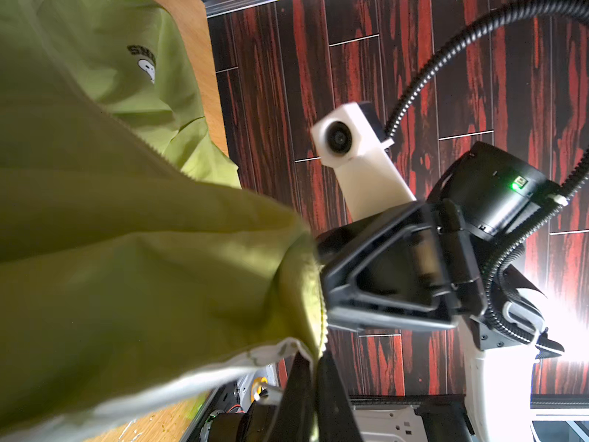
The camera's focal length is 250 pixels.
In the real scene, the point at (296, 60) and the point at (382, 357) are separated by 74 cm, point to point.
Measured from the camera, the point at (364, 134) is 16 cm away.
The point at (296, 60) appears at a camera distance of 59 cm.
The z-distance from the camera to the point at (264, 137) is 63 cm.
